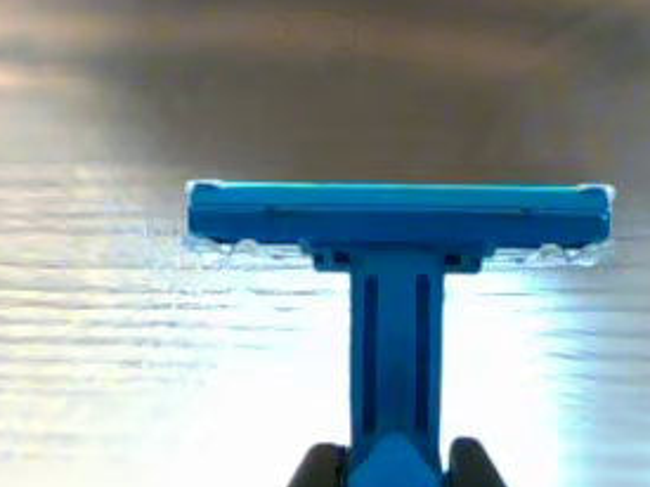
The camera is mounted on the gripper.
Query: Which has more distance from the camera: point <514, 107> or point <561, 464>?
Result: point <561, 464>
